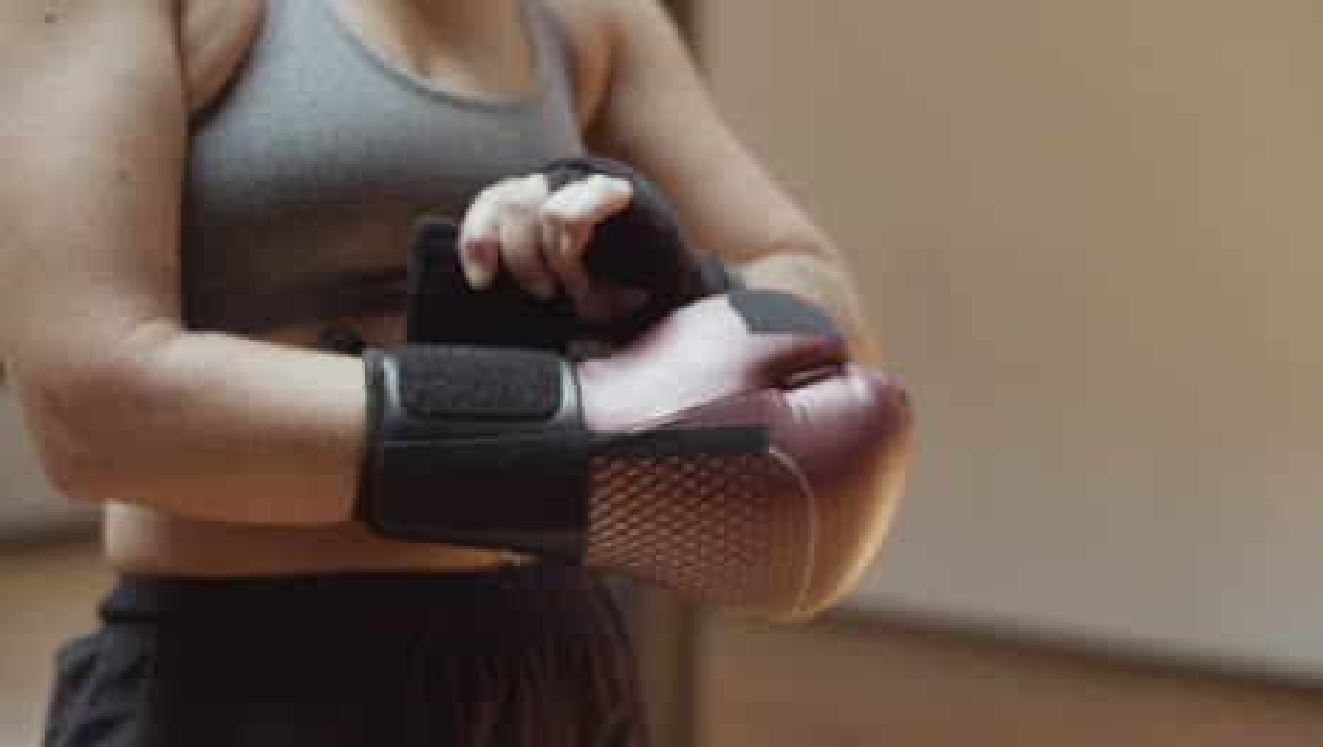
Operator: camera to the burgundy boxing glove at (x=648, y=451) distance pls
(Unit: centimetres) Roughly is fine.
Robot: Approximately 101 centimeters
Operator: camera to the surface at (x=122, y=442) distance pls
(Unit: centimetres) Roughly is fine.
Robot: Approximately 98 centimeters
Operator: camera to the surface at (x=445, y=629) distance pls
(Unit: centimetres) Roughly is fine.
Robot: Approximately 115 centimeters
Operator: camera to the surface at (x=835, y=522) distance pls
(Unit: centimetres) Roughly is fine.
Robot: Approximately 104 centimeters
Operator: camera to the surface at (x=162, y=638) distance pls
(Unit: centimetres) Roughly is fine.
Robot: Approximately 111 centimeters
Operator: Q: distance between the burgundy boxing glove at (x=648, y=451) and the surface at (x=162, y=638), in centimetres? Roughly is fine.
Robot: Approximately 31 centimeters
